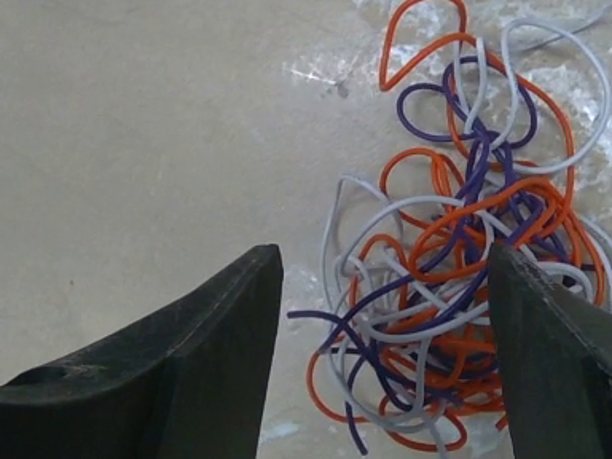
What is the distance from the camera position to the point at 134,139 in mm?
236

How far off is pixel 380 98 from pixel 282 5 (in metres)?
0.048

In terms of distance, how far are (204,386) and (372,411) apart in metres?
0.123

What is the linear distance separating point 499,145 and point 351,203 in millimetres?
52

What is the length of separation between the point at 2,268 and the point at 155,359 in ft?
0.662

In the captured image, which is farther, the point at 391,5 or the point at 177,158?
the point at 177,158

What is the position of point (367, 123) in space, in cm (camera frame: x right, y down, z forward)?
(2.0, -3.5, 20.3)

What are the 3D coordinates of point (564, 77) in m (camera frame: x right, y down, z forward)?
(0.078, -0.046, 0.179)

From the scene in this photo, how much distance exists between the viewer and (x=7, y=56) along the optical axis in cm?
25.7

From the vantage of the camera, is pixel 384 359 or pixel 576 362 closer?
pixel 576 362

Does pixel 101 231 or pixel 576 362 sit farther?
pixel 101 231

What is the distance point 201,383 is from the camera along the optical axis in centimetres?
9.2

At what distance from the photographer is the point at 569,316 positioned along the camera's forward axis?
9.4 cm

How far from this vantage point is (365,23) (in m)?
0.202

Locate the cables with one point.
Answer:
(469, 257)

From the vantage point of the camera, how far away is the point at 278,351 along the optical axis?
21.9cm

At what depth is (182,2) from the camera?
22.7 cm

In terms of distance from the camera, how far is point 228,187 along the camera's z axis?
0.223m
